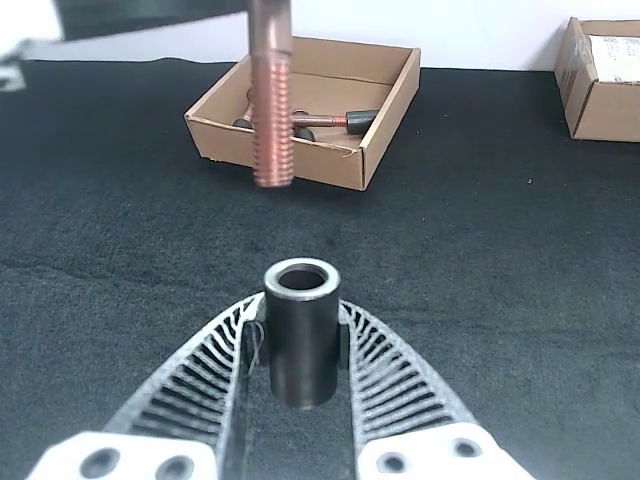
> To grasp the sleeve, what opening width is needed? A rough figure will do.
20 mm
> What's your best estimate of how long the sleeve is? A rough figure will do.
42 mm
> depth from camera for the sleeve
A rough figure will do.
116 mm
